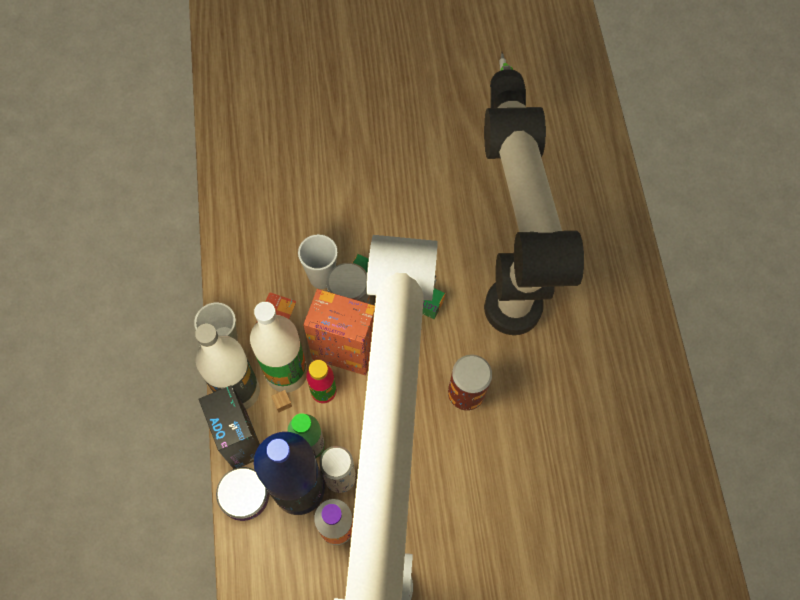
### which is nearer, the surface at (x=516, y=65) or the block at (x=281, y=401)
block at (x=281, y=401)

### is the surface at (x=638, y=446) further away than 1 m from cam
Yes.

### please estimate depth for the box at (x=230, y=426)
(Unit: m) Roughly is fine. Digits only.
1.4

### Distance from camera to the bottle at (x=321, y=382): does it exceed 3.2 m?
No.

